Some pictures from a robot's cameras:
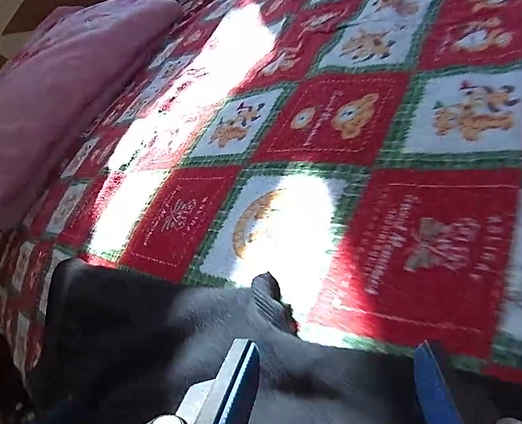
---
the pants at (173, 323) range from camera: 21.1 centimetres
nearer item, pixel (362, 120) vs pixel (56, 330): Pixel (362, 120)
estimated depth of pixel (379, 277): 17.7 centimetres
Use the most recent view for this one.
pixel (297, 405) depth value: 14.5 centimetres
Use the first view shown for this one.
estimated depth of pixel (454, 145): 19.8 centimetres
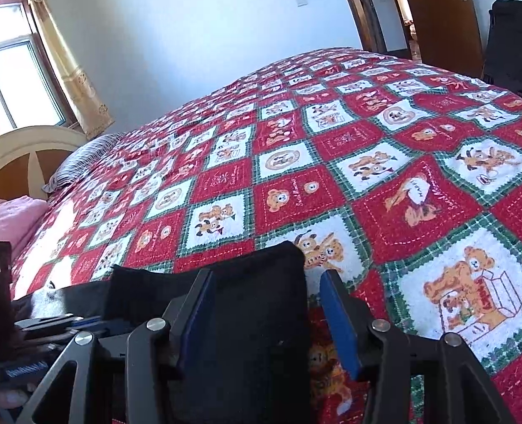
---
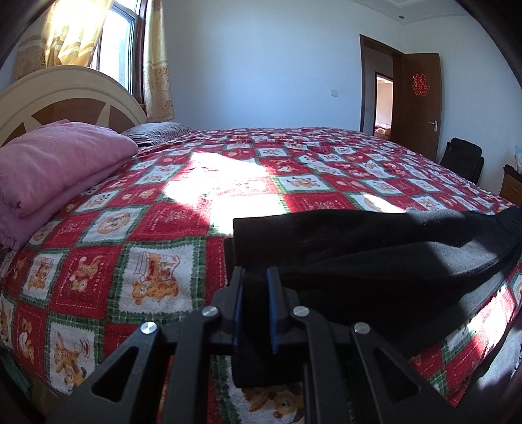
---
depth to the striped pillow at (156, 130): 95.4 centimetres
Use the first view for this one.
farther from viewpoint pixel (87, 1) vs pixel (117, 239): Pixel (87, 1)
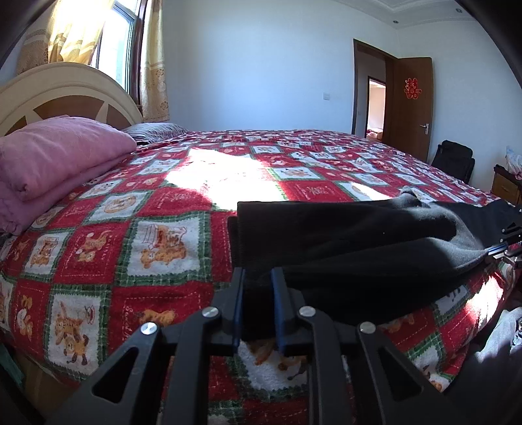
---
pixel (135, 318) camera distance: 12.0 centimetres
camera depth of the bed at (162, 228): 18.9 centimetres
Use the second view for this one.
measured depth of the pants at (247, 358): 13.8 centimetres
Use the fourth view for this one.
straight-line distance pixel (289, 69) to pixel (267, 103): 55.7 centimetres
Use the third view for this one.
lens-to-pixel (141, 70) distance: 116.3 centimetres
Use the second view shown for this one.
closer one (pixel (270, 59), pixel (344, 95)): Pixel (344, 95)
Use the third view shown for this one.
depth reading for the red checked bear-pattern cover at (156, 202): 26.9 centimetres
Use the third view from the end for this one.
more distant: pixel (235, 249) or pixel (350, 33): Pixel (350, 33)
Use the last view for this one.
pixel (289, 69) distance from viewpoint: 186.7 centimetres
